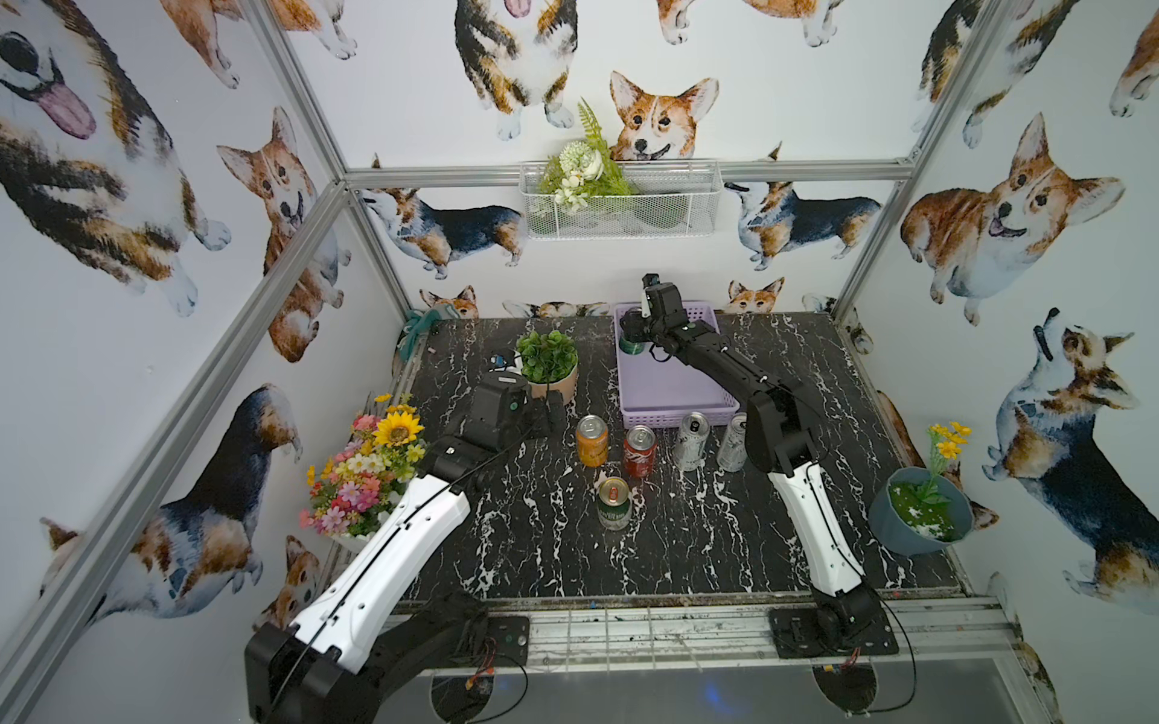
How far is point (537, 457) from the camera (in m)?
0.978
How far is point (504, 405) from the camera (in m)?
0.571
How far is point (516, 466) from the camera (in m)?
0.964
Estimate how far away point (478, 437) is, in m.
0.575
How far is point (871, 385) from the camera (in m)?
1.156
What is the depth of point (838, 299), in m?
1.250
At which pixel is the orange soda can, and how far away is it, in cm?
(593, 432), 89.3 cm
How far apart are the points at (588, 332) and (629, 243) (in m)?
0.259
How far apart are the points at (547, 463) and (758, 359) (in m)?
0.593
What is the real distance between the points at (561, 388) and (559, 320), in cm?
32.7
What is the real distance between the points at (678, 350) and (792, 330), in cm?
54.2
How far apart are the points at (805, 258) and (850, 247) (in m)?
0.108
